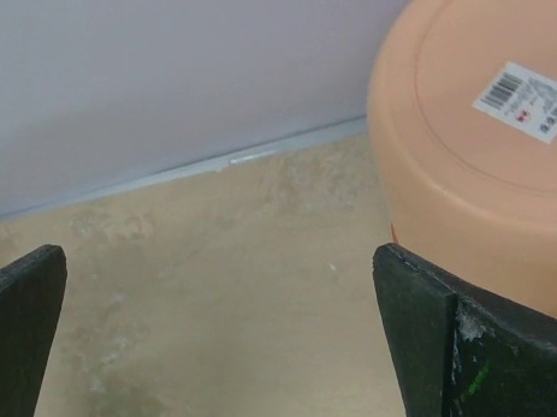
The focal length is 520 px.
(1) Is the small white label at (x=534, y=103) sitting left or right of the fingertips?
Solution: right
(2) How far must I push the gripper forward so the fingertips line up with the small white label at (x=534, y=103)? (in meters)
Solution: approximately 0.118m
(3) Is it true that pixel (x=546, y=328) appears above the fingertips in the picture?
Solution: no
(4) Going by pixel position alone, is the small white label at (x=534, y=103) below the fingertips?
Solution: no
